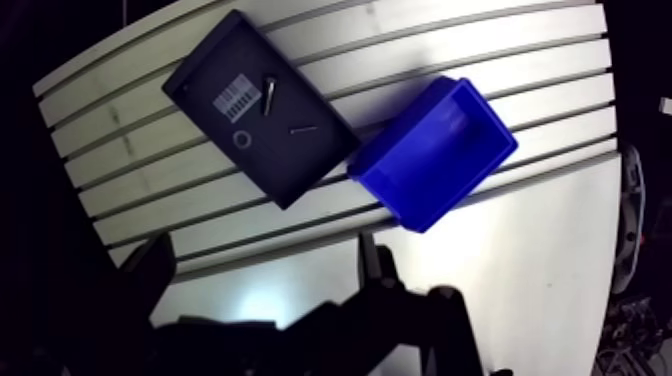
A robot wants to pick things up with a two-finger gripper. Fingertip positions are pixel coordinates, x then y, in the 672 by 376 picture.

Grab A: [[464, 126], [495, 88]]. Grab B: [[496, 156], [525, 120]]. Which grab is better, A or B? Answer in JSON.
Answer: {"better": "A", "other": "finger_hits_object"}

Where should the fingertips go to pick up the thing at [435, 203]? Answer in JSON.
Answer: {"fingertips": [[394, 103], [421, 141]]}

